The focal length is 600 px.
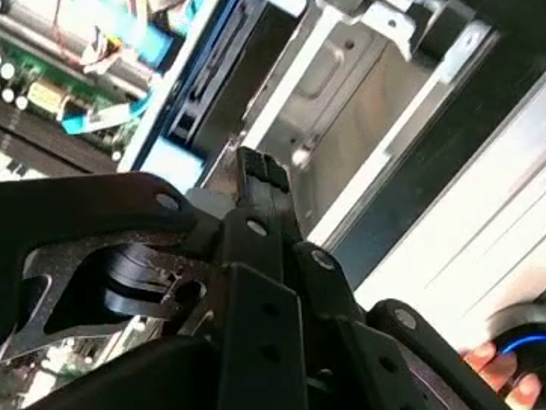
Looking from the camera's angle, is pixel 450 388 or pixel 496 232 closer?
pixel 450 388

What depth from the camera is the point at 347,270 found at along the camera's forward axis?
23.8 cm

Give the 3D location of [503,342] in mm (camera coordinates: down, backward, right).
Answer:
(102, -450, 168)

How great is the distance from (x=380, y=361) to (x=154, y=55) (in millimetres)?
115

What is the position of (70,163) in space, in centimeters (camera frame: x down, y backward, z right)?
(-2.8, -38.8, -13.5)

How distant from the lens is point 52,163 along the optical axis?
0.387 metres

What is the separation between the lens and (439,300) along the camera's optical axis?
18.34 inches

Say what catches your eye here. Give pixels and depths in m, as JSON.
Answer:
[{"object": "round button", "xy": [534, 354], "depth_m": 0.434}]

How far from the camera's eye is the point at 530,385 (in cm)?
42.4

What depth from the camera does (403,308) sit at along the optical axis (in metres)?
0.130

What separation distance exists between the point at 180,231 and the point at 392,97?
0.207 metres

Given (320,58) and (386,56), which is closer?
(386,56)

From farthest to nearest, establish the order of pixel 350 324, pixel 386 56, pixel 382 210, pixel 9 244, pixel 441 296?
pixel 441 296 > pixel 386 56 > pixel 382 210 > pixel 350 324 > pixel 9 244

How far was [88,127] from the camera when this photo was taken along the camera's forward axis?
32.6cm

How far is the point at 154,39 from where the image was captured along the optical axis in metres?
0.174

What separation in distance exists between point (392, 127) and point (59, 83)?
23.6cm

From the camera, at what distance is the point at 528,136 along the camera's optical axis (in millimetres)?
403
